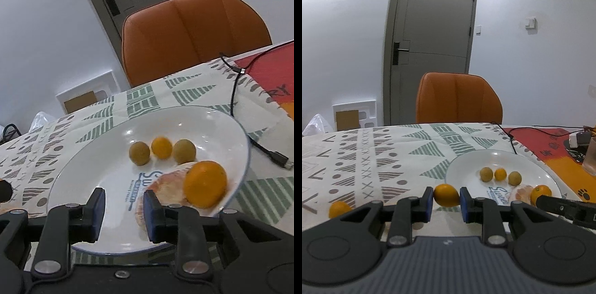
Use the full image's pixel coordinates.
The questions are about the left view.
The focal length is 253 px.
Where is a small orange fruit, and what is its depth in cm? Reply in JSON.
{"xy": [162, 147], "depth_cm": 27.3}
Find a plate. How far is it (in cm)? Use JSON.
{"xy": [75, 174], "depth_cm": 29.0}
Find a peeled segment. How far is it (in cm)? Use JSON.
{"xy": [166, 186], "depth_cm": 21.8}
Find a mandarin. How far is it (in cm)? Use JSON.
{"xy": [205, 184], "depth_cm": 18.3}
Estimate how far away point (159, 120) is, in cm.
30.9
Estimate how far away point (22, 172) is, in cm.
42.3
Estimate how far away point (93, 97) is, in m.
1.791
